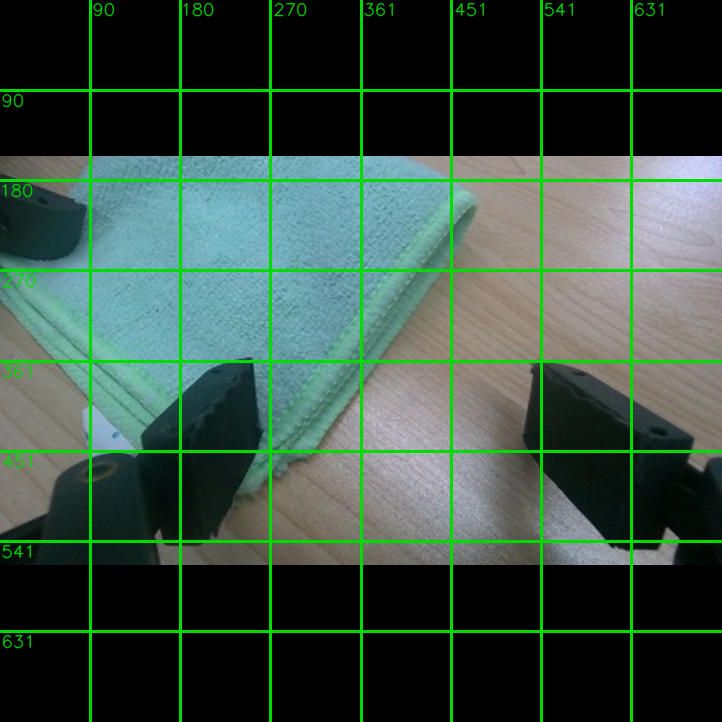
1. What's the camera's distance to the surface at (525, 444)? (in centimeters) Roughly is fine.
approx. 11 cm
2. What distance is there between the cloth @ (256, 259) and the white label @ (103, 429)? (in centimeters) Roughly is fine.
approx. 6 cm
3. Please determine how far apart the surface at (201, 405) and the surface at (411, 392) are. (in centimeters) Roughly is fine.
approx. 6 cm
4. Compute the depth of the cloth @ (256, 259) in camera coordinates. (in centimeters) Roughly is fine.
approx. 11 cm
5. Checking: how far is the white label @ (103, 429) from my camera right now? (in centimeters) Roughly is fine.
approx. 10 cm
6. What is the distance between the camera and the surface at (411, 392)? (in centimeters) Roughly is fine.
approx. 11 cm
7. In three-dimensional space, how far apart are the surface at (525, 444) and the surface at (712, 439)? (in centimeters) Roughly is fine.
approx. 5 cm
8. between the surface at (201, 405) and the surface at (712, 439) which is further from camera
the surface at (712, 439)
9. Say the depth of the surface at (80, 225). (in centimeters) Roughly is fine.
approx. 12 cm
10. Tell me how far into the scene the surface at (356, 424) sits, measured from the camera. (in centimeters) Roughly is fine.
approx. 11 cm
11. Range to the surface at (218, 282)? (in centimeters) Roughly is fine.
approx. 11 cm
